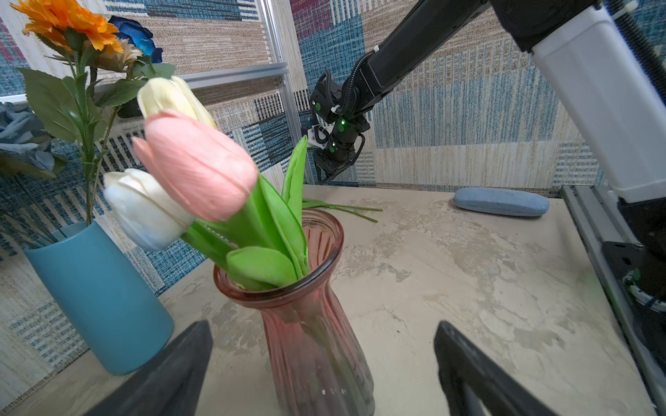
Turn the image upside down: which of the white tulip located at 153,220 or the blue vase would now appear lower?

The white tulip

A tray lid slides in from the camera's right side. Which is hidden first: the blue vase or the pink tulip located at 206,172?

The pink tulip

From the middle of the image, which direction, left or right, should a sideways sweep go so that it meets the blue vase on its way to the border?

Left

If depth is the z coordinate along the optical axis, pointing away from the lens, is the depth of the white tulip located at 153,220 higher than that of the blue vase?

No

Turning the image 90 degrees clockwise, in which half would the white tulip located at 153,220 land, bottom or top?

Top

In a selfie-style mirrored version of this photo, is the white tulip located at 153,220 on the left side?

No

